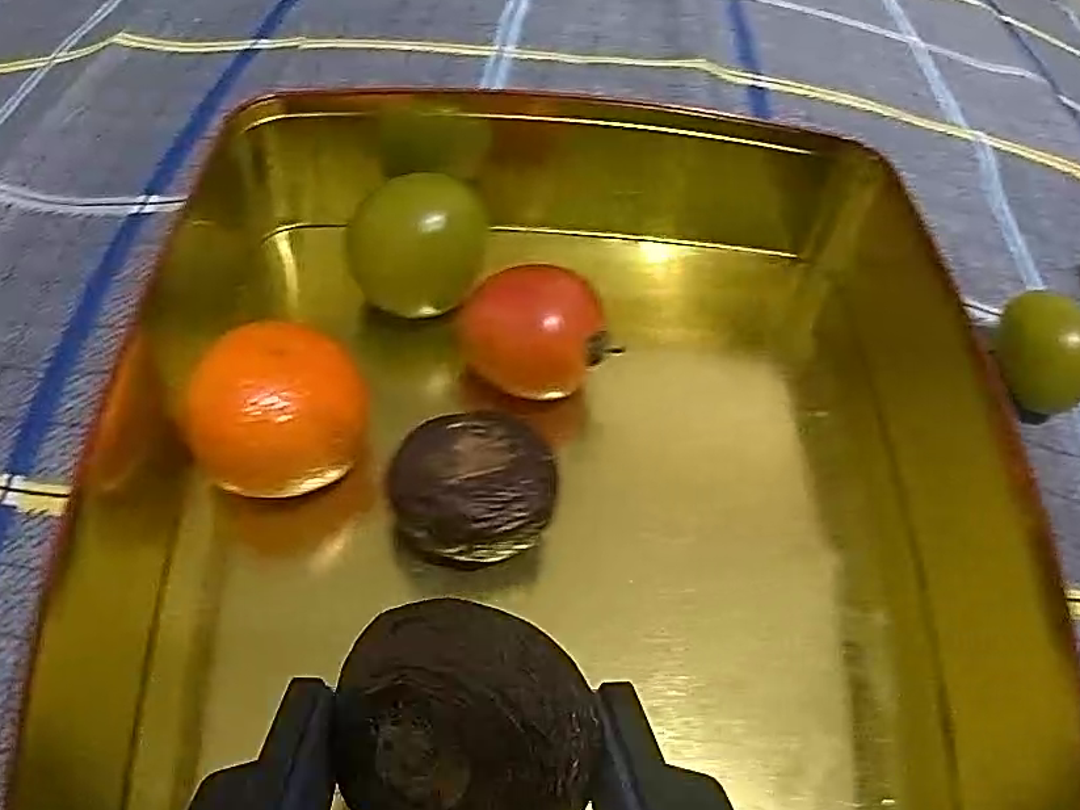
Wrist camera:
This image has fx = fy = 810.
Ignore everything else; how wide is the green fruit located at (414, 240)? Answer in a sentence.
The span of the green fruit located at (414, 240) from edge to edge is 3.4 cm.
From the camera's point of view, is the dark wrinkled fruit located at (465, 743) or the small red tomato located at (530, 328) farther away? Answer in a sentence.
Of the two, the small red tomato located at (530, 328) and the dark wrinkled fruit located at (465, 743), the farther is the small red tomato.
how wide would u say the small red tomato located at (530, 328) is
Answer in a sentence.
To grasp the small red tomato located at (530, 328), the gripper must open about 3.4 cm.
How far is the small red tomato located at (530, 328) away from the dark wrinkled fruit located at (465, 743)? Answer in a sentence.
The straight-line distance between the small red tomato located at (530, 328) and the dark wrinkled fruit located at (465, 743) is 10.4 cm.
